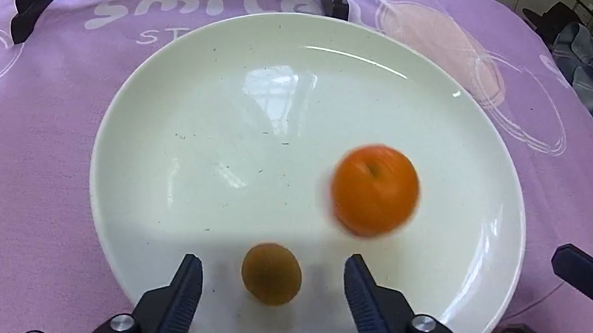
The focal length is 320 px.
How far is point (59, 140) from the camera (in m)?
0.174
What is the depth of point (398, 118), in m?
0.216
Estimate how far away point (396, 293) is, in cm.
9.0
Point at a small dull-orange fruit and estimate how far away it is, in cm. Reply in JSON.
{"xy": [271, 273], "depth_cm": 12.8}
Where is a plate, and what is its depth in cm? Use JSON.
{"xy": [183, 164], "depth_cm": 17.6}
